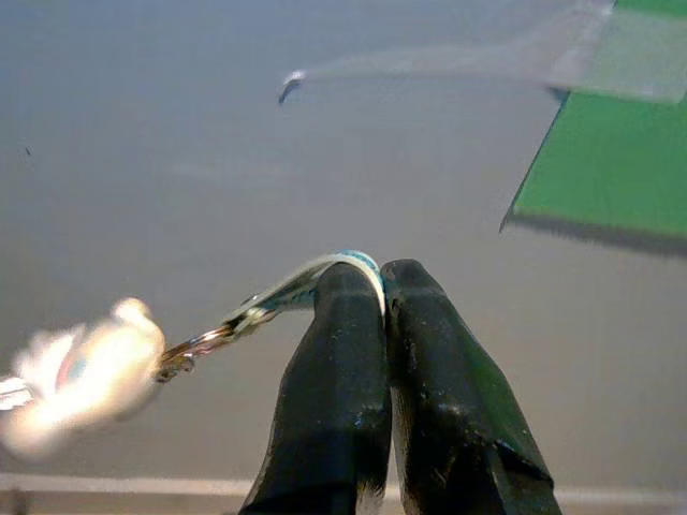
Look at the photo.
**Question:** What's the depth of point column 514, row 265 in this frame? A rough figure will do.
**Answer:** I'd estimate 38 centimetres.

**Question:** In this picture, how far from the camera is point column 106, row 180? A rough figure will do.
**Answer:** Point column 106, row 180 sits about 32 centimetres away.

**Question:** Depth estimate for point column 428, row 178, please. A rough figure will do.
**Answer:** Point column 428, row 178 sits about 32 centimetres away.

**Question:** Is point column 30, row 136 at less than 10 centimetres from the camera? Write 1 for yes and 0 for no.
**Answer:** 0

**Question:** For this image, determine the depth of point column 625, row 126. A rough figure will do.
**Answer:** The camera is 29 centimetres from point column 625, row 126.

**Question:** what's the real distance point column 625, row 126 to point column 30, row 136
A rough figure will do.
**Answer:** Close to 41 centimetres.

**Question:** Am I right that point column 370, row 359 is closer to the camera than point column 499, row 132, or not? Write 1 for yes and 0 for no.
**Answer:** 1

**Question:** Quick check: how far is point column 370, row 359 from point column 106, row 180? A rough figure will do.
**Answer:** They're about 32 centimetres apart.

